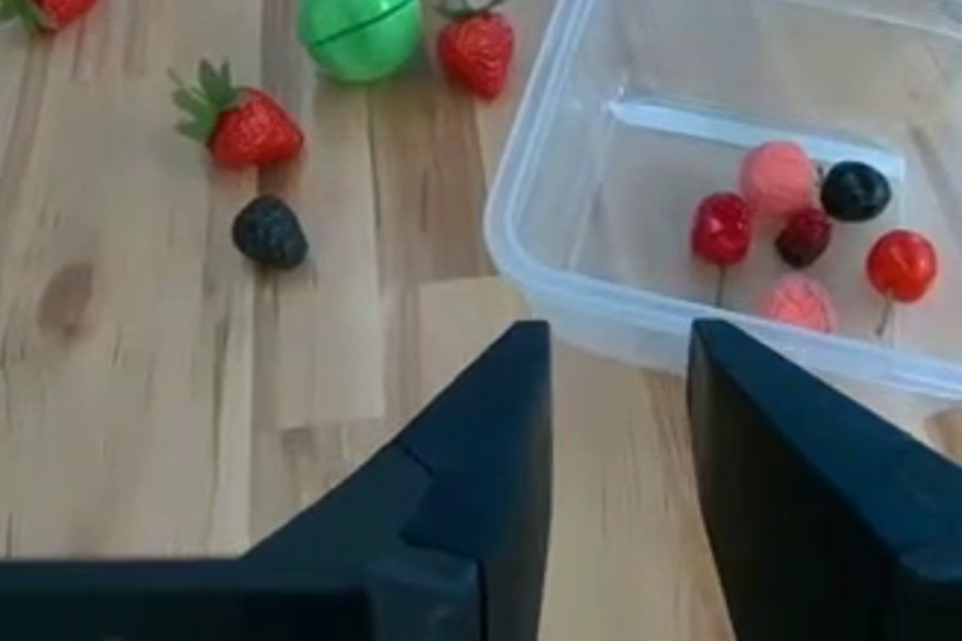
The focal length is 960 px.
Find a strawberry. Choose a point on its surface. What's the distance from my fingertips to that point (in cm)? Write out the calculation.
Where the fingertips would meet: pixel (631, 363), depth ≈ 10.9 cm
Strawberry: pixel (239, 122), depth ≈ 35.6 cm
Ahead = object depth − fingertip depth = 35.6 − 10.9 = 24.7 cm
Right of the fingertips ≈ -12.2 cm
Down from the fingertips ≈ -4.7 cm
Distance = √(ahead² + right² + down²) = √(24.7² + (-12.2)² + (-4.7)²) = 27.9 cm
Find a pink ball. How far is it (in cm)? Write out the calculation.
Location: (775, 169)
Opposite edges: (739, 177), (816, 177)
Span in pixels = 816 − 739 = 77 px
Actual span ≈ 2.8 cm
Depth = focal length × actual span ÷ span in pixels = 960 × 2.8 ÷ 77 = 34.9 cm
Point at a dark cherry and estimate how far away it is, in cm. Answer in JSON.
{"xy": [854, 192], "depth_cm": 35.6}
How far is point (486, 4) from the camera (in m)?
0.430
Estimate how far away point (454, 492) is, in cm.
6.7
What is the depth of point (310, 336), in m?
0.330
